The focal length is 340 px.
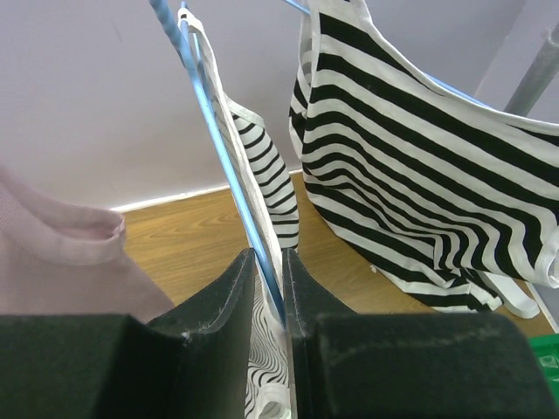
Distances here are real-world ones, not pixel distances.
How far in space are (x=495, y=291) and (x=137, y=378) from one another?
1.972ft

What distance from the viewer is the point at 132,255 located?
607 millimetres

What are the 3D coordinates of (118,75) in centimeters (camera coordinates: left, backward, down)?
(20.9, -43.5, -17.4)

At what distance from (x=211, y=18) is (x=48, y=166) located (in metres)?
0.351

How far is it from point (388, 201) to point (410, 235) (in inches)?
3.48

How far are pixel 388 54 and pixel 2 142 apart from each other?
0.523 meters

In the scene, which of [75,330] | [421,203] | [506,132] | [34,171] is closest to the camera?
[75,330]

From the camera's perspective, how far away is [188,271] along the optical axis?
1.926 feet

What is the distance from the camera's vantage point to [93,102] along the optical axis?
45.9 cm

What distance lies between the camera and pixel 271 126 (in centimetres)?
57.5

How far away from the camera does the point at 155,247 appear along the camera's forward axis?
612 mm

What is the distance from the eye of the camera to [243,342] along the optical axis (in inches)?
3.90

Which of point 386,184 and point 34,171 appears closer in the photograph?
point 386,184

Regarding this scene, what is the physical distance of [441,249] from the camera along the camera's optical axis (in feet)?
1.644

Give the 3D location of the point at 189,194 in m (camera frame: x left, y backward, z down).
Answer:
(0.177, -0.662, -0.033)

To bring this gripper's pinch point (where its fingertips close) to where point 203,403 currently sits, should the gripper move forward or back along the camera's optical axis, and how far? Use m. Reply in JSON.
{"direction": "back", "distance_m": 0.087}

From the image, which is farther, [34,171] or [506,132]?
[34,171]

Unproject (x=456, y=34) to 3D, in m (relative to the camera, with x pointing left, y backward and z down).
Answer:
(-0.260, -0.504, -0.263)

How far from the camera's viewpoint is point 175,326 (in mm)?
69

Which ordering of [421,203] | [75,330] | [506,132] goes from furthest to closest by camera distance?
[421,203]
[506,132]
[75,330]

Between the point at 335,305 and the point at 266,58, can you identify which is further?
the point at 266,58

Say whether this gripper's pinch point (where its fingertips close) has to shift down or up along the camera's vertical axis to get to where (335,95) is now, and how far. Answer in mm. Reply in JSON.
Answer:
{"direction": "up", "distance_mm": 145}

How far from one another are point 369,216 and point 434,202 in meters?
0.164

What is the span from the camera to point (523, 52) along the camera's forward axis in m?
0.496

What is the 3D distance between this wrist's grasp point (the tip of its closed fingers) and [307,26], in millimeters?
273

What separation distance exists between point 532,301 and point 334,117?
41.1cm

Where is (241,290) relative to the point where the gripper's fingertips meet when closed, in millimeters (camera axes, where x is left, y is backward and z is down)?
(6, 50, 3)
